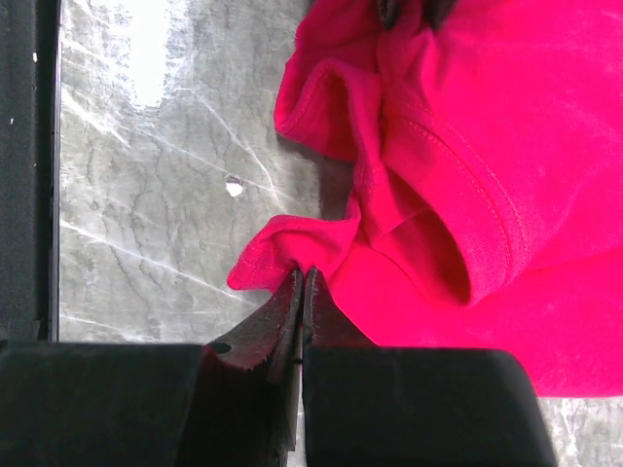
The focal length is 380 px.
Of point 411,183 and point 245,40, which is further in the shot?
point 245,40

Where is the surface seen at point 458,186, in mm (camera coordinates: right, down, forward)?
(51, -16, 139)

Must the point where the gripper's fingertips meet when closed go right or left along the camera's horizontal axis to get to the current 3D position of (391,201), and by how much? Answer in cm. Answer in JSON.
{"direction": "right", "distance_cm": 3.4}

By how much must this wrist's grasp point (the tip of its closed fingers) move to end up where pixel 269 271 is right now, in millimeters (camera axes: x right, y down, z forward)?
(-14, -3, 1)

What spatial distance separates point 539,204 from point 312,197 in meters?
0.096

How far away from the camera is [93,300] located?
16.9 cm

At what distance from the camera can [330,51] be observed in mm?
169

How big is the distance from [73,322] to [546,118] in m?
0.214

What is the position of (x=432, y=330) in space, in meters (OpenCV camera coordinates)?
(0.050, 0.044, 0.169)

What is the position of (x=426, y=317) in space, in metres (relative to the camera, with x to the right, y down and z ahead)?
(0.047, 0.038, 0.168)

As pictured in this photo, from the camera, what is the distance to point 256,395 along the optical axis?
0.050m

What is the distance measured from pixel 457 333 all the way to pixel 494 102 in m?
0.098

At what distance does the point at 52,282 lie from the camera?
0.537ft

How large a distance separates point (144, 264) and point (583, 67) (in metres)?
0.199

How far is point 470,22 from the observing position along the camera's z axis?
0.488 ft

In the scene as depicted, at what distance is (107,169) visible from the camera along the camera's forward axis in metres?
0.163

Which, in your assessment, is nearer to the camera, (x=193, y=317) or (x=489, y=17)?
(x=489, y=17)

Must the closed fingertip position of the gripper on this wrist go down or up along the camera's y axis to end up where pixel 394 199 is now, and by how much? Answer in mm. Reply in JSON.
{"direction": "up", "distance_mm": 31}

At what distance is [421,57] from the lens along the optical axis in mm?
149

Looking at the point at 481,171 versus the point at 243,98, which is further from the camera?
the point at 243,98

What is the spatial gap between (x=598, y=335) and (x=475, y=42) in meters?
0.140

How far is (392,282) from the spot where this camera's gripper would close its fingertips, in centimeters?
4.2

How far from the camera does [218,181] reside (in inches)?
6.85

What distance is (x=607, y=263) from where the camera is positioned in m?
0.172

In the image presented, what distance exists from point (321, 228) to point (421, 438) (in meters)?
0.115
